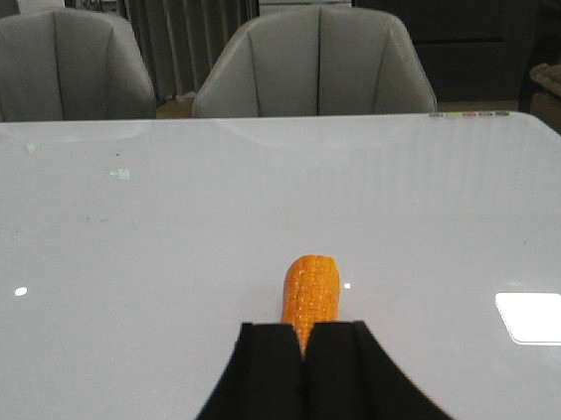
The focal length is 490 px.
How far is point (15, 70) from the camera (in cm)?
112.8
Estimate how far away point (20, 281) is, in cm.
45.2
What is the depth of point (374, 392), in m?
0.088
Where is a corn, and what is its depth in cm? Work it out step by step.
Position in the image: (311, 283)
Edges: (284, 302), (337, 306)
Apparent span = √((337 - 284)² + (306 - 302)²) = 53 px
True span ≈ 3.8 cm
Distance from the camera = focal length · true span / apparent span = 490 · 3.8 / 53 = 35.1 cm
